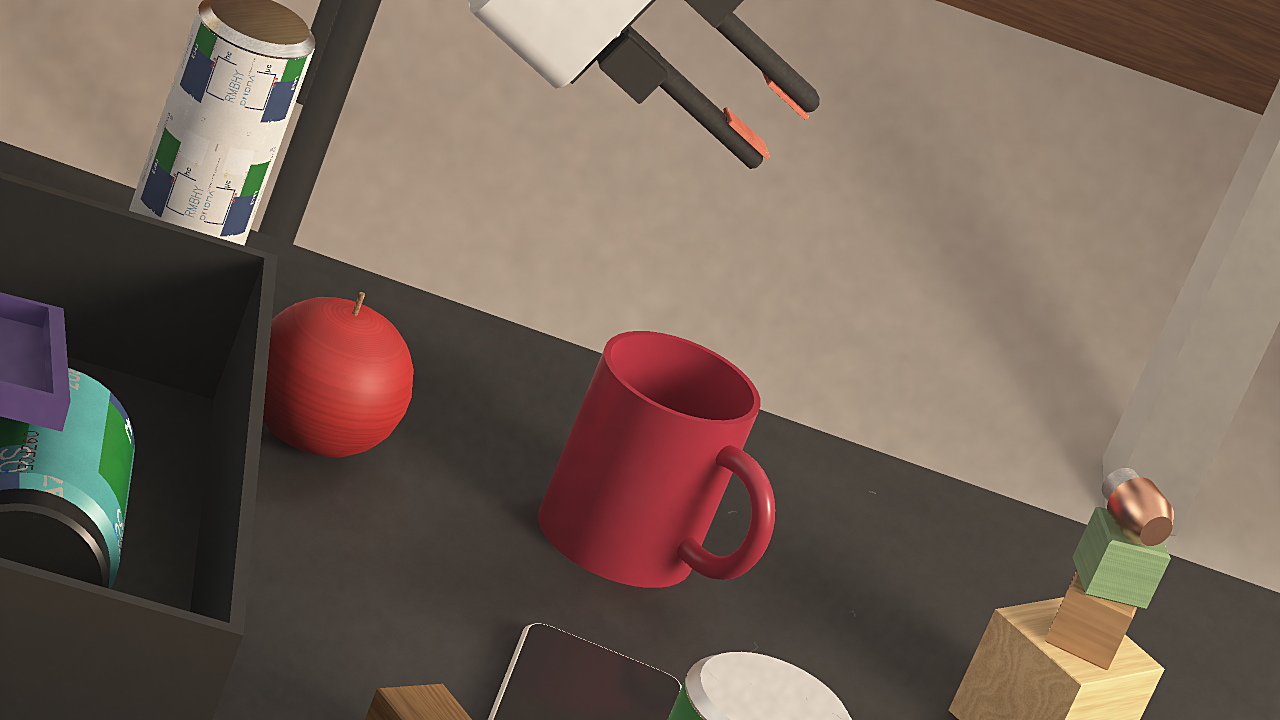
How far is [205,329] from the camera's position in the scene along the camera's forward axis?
6.305ft

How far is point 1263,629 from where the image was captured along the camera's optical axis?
2.103 meters

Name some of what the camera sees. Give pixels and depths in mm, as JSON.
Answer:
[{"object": "cube", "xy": [1049, 674], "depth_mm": 1893}, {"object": "block", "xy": [1089, 625], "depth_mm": 1892}]

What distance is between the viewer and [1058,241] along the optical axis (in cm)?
406.4

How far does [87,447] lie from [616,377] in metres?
0.266

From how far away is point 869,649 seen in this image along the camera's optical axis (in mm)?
1958

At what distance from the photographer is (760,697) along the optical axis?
64.76 inches

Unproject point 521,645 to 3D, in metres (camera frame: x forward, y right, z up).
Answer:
(1.844, -0.048, -0.116)

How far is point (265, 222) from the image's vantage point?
3395mm

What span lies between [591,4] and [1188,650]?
398mm

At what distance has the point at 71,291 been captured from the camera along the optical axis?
191.1 centimetres

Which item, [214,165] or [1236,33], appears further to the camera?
[1236,33]

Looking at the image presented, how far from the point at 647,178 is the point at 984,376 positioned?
0.342 m

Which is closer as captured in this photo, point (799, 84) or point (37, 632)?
point (37, 632)

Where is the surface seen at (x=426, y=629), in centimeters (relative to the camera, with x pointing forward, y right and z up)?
(184.4, -8.7, -10.9)

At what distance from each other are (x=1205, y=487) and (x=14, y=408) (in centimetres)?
219.8

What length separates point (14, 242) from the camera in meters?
1.899
